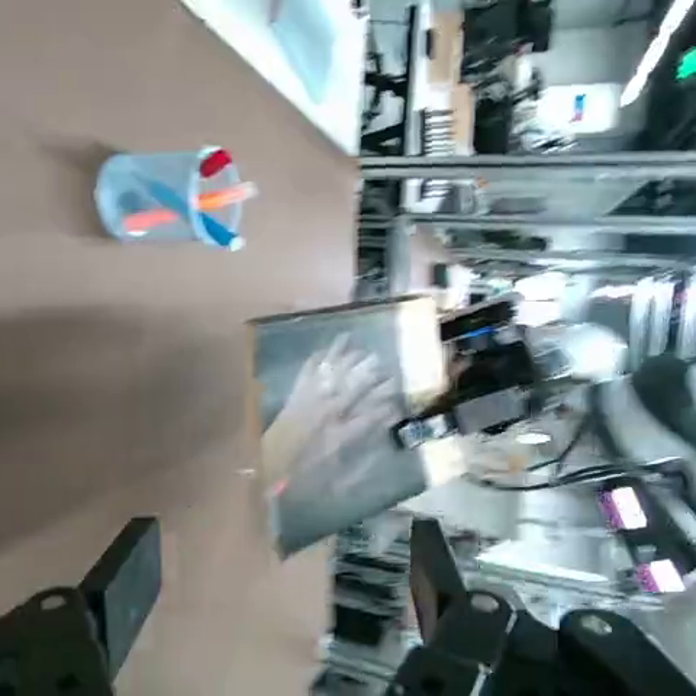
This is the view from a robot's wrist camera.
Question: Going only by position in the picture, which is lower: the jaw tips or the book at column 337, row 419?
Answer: the jaw tips

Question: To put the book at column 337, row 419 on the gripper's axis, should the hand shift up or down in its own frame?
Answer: down

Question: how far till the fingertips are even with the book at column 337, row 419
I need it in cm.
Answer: 28.3 centimetres

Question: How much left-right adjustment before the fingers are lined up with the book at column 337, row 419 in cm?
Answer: 1.8 centimetres to the right

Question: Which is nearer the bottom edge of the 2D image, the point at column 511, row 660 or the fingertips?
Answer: the point at column 511, row 660

